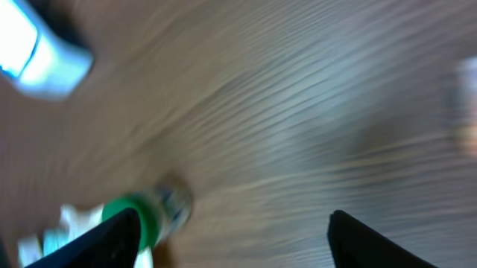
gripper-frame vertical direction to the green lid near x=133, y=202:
down
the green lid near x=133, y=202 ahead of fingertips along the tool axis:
13 centimeters
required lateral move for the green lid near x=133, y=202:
left
